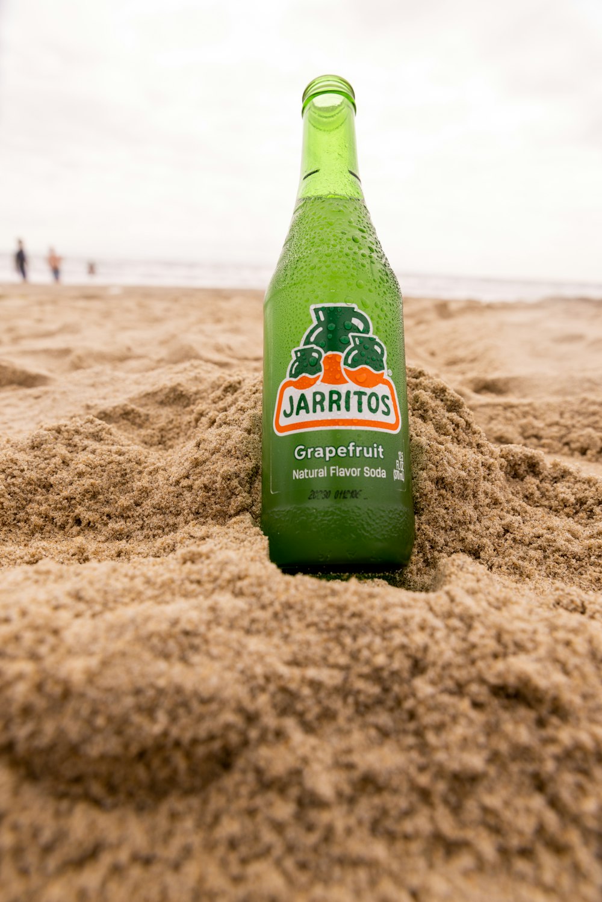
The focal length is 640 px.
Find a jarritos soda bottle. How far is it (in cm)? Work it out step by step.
Position in the image: (334, 367)
Endpoints: (327, 75), (341, 569)
Apparent span = sqrt((341 - 327)^2 + (569 - 75)^2) = 494 px
True span: about 22.5 cm
Depth = focal length * true span / apparent span = 640 * 22.5 / 494 = 29.1 cm
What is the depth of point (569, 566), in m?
0.300
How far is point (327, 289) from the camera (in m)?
0.305
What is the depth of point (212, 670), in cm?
20.1
